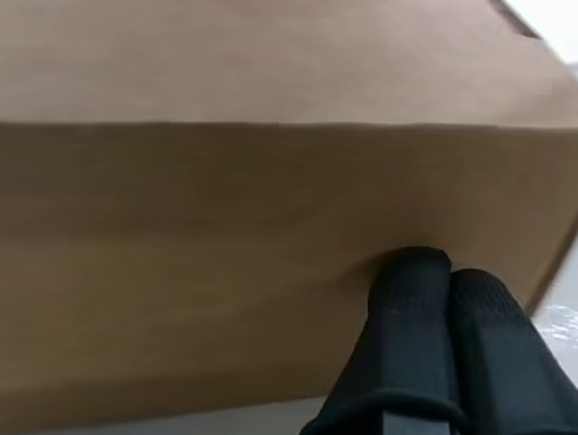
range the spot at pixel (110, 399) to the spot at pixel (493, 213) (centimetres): 6.5
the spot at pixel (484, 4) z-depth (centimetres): 12.4
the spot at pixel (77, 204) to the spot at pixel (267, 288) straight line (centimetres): 2.9
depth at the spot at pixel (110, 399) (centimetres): 10.8
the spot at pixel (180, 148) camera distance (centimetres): 7.7
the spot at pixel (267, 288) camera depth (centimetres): 9.6
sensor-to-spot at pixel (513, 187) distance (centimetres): 9.3
